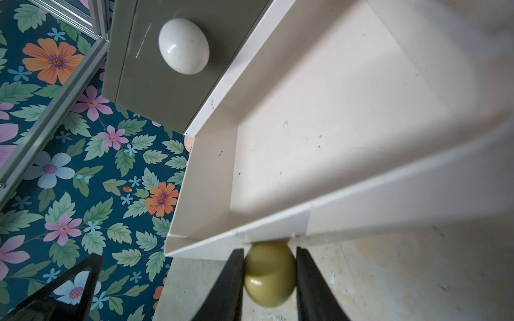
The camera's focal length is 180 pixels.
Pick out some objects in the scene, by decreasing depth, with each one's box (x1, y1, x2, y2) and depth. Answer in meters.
gray box: [102, 0, 271, 133]; 0.145 m
white round knob: [158, 18, 209, 75]; 0.105 m

